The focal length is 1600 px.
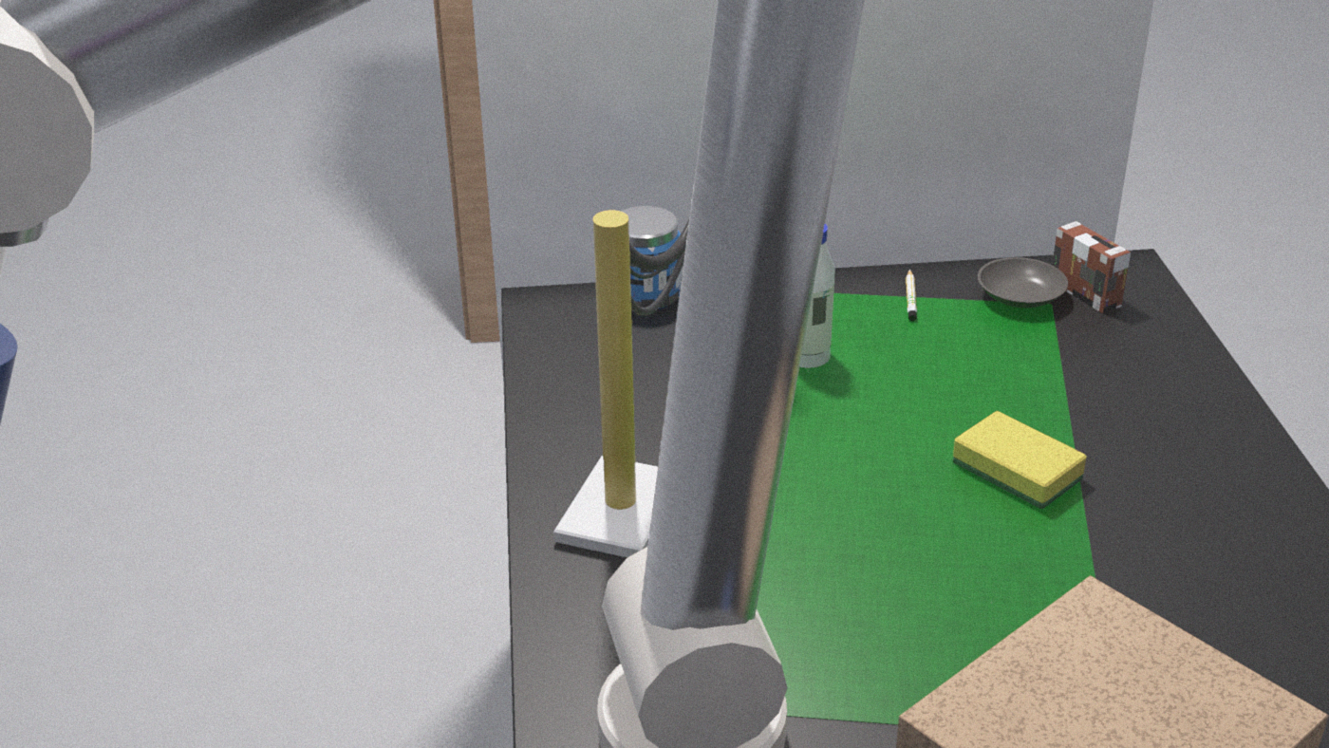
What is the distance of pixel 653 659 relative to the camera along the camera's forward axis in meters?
1.10

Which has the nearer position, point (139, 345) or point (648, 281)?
point (648, 281)

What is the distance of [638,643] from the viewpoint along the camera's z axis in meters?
1.13

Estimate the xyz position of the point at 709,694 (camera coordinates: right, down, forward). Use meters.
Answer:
(0.031, 0.224, 1.116)

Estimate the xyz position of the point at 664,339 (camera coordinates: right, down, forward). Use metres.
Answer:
(-0.001, -0.037, 1.690)

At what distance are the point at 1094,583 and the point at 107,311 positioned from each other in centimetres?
223.6

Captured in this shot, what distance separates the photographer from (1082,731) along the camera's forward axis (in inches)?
45.25

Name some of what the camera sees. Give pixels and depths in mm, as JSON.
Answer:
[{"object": "pencil", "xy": [911, 297], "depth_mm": 1737}, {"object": "bowl", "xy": [1022, 282], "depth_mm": 1770}]

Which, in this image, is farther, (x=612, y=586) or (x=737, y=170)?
(x=612, y=586)

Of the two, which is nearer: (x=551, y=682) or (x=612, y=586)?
(x=612, y=586)

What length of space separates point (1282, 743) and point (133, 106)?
0.88m

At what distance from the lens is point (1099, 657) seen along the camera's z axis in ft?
3.98

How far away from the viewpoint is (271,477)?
2.57m

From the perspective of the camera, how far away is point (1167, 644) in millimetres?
1223

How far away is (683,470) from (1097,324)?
2.642ft

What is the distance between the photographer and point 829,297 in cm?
160.3

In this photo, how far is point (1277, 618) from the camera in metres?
1.32

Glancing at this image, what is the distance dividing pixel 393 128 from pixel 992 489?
2.48 meters
